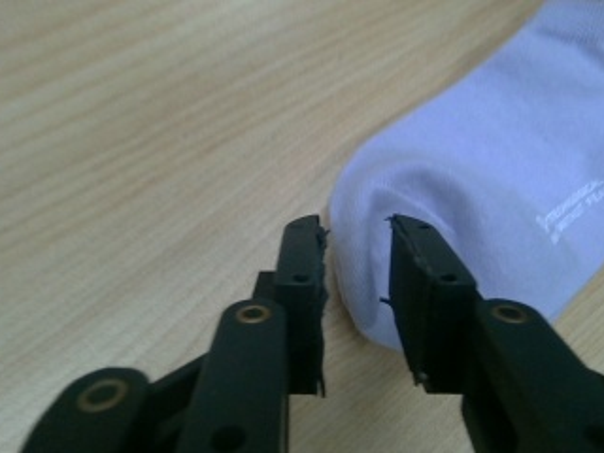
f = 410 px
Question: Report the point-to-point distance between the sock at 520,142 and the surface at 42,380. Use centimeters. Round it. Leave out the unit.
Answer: 17

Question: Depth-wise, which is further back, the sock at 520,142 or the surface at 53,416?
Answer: sock at 520,142

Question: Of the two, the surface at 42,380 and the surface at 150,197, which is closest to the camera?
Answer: surface at 42,380

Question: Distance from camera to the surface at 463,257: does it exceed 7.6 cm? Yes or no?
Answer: Yes

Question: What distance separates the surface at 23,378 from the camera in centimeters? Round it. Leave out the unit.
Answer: 11

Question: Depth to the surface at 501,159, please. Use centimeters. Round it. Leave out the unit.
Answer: 14

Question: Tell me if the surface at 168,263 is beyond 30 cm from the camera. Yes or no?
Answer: No

